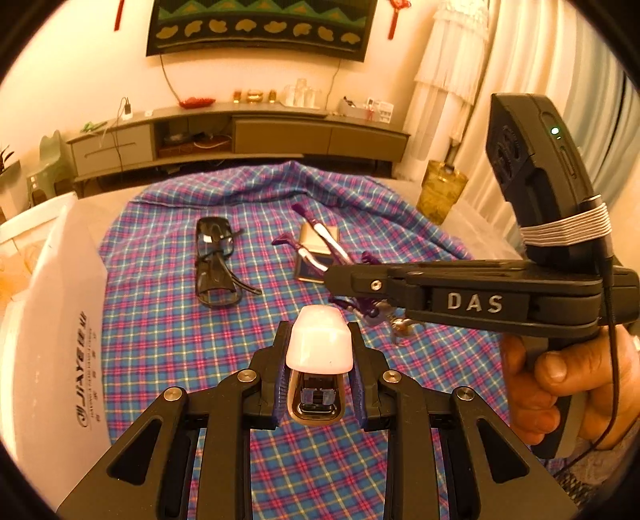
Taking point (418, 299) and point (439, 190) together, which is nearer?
point (418, 299)

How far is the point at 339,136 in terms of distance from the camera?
53.64 inches

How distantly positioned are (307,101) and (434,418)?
1.667 metres

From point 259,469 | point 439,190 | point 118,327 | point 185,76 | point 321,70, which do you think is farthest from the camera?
point 321,70

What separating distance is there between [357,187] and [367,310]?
0.969 ft

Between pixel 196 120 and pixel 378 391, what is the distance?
5.789 ft

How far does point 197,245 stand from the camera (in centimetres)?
28.7

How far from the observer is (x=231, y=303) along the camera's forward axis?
0.223 m

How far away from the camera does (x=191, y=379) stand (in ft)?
0.585

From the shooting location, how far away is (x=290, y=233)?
335mm

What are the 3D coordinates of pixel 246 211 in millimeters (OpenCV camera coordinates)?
(-108, -85, 367)

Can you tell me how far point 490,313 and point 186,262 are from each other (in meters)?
0.299

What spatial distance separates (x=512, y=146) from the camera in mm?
80

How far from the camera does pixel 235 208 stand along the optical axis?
0.369m

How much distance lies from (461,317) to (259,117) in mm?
1422

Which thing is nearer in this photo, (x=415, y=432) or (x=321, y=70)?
(x=415, y=432)

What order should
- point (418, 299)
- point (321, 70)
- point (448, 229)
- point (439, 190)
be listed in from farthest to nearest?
point (321, 70) > point (448, 229) > point (439, 190) > point (418, 299)

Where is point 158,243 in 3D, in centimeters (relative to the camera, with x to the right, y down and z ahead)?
(-21.1, -3.0, 28.2)

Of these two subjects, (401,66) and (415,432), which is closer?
(415,432)

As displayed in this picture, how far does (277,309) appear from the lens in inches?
9.86

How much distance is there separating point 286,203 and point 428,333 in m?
0.291

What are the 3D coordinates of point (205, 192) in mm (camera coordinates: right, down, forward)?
(-168, -111, 337)

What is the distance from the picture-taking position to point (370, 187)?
1.250 ft
